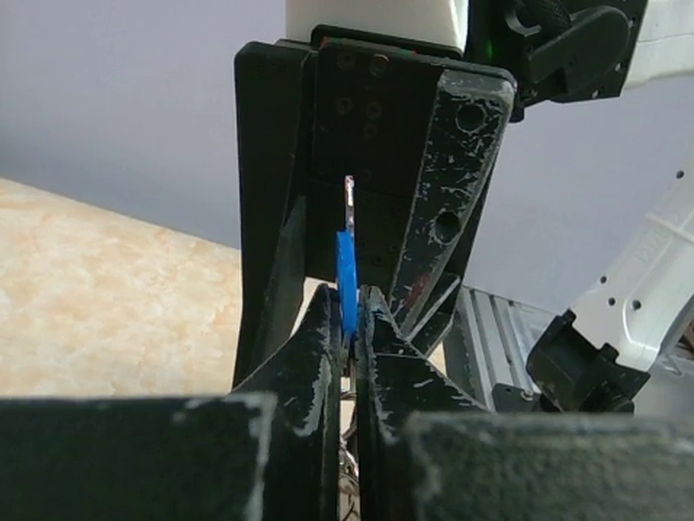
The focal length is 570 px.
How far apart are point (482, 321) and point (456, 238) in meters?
0.610

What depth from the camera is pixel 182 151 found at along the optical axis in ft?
2.493

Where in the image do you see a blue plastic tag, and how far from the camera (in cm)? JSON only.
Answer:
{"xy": [346, 282], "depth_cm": 12.7}

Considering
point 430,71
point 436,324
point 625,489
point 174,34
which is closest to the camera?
point 625,489

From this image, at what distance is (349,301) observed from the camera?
0.409 feet

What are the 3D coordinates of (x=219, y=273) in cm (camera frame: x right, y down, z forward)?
(-15.1, 1.5, 67.9)

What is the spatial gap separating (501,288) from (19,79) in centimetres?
72.1

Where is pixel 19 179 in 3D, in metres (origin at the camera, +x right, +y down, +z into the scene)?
(-0.466, -0.116, 0.797)

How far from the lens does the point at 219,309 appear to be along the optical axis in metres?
0.616

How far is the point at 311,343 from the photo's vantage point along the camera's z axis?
104 millimetres

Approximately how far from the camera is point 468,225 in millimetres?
192

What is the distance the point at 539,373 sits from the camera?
49.2 centimetres

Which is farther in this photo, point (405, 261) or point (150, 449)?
point (405, 261)

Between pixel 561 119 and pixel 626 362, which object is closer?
pixel 626 362

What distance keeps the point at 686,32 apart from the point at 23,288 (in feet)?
1.906

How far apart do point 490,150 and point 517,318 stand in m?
0.666

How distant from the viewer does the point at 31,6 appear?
0.691 m

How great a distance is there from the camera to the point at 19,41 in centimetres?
71.1
